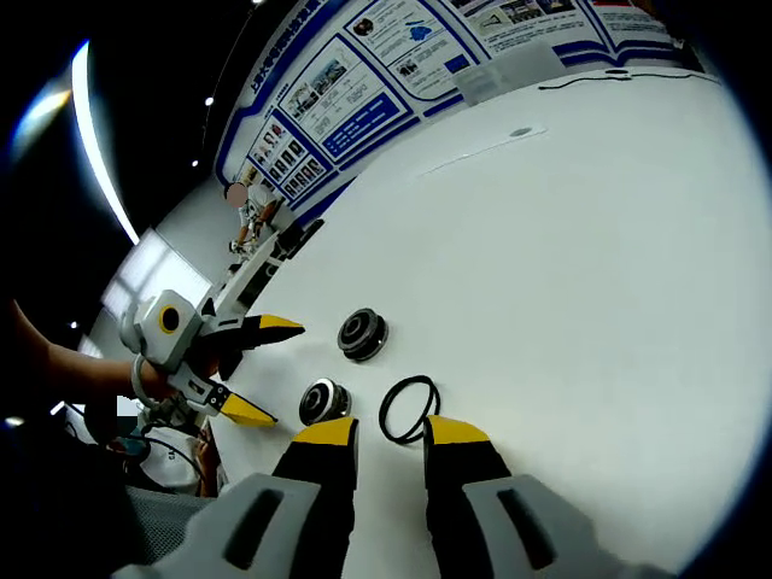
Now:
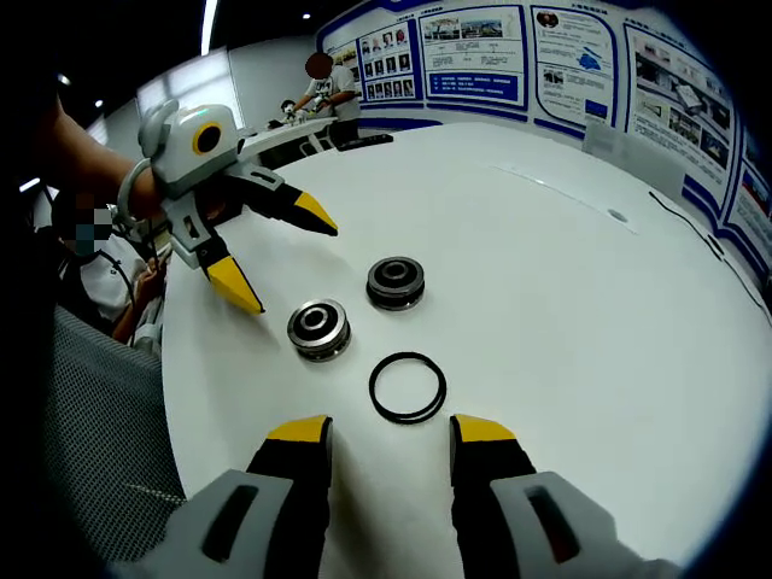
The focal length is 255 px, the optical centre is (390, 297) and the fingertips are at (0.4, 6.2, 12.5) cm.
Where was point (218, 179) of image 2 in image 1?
[199, 341]
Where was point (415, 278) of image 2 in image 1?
[369, 321]
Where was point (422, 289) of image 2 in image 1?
[383, 325]
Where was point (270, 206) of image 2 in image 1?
[248, 339]
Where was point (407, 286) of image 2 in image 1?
[366, 331]
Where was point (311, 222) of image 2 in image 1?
[282, 333]
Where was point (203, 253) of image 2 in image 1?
[213, 401]
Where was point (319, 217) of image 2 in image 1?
[283, 326]
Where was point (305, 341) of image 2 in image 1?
[314, 419]
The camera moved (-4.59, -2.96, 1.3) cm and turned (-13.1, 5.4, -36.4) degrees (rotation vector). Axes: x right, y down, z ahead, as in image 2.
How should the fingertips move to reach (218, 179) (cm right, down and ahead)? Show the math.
Same point in image 1: (199, 341)
Lens distortion: too large to triangulate
Estimated depth ~ 17.2 cm
Right of the camera ~ -15.4 cm
Down from the camera ~ -10.6 cm
Offset = (right, down, depth) - fingertips = (-15.4, -10.6, 17.2) - (0.4, 6.2, 12.5) = (-15.8, -16.8, 4.7) cm
Would closing now pinch that exact spot? no
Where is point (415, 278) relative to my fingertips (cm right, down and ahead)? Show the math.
Same point in image 1: (369, 321)
Lens distortion: small
Corrected for the turn = (369, 321) rotated by (13.1, -5.4, 36.4) degrees = (354, 241)
Shift in x = 354 - 415 = -61 px
Pixels from centre = 354 - 390 = -36 px
Depth = (focal length * move right - pixels from centre * move ahead) / shift = (255 * (-4.59) - (-36) * 1.3) / (-61) = (-1170.45 - (-46.8)) / (-61) = -1123.65 / (-61) = 18.4 cm
Right of the camera = (x - centre x) * depth / focal length = (415 - 390) * 18.4 / 255 = 1.8 cm
Down from the camera = (y - centre y) * depth / focal length = (278 - 297) * 18.4 / 255 = -1.4 cm
Offset = (right, down, depth) - fingertips = (1.8, -1.4, 18.4) - (0.4, 6.2, 12.5) = (1.4, -7.6, 5.9) cm
Would closing now pinch that exact spot? no
